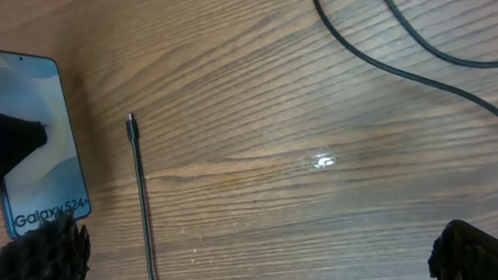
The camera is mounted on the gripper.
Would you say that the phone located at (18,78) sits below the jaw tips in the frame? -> no
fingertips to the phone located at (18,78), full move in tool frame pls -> 22.3 cm to the left, 3.7 cm down and 22.2 cm forward
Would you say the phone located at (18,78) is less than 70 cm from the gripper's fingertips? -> yes
